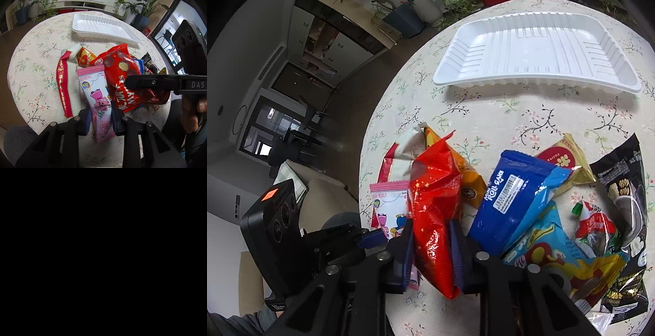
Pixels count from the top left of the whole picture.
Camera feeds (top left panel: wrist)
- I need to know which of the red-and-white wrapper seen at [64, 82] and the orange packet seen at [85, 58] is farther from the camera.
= orange packet
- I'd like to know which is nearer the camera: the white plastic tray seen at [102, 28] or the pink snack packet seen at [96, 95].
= pink snack packet
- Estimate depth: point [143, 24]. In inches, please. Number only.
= 62.1
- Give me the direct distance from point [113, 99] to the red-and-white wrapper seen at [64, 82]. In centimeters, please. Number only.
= 7.4
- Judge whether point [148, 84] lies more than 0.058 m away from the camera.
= yes
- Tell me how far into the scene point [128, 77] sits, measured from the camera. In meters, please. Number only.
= 0.095
